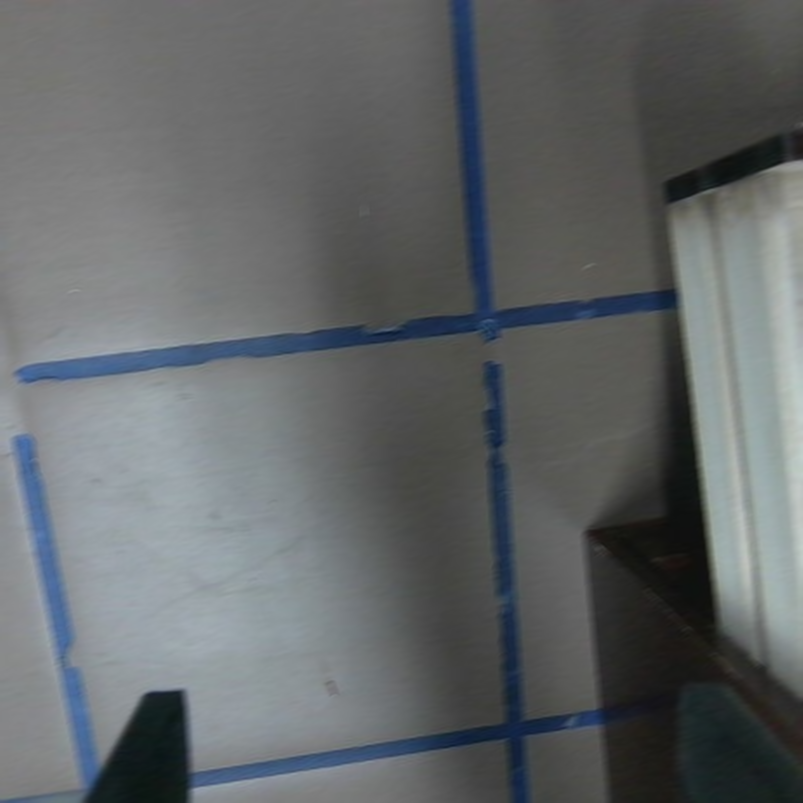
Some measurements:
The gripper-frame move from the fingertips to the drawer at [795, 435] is 13.0 centimeters to the right, 4.0 centimeters up and 11.5 centimeters forward.
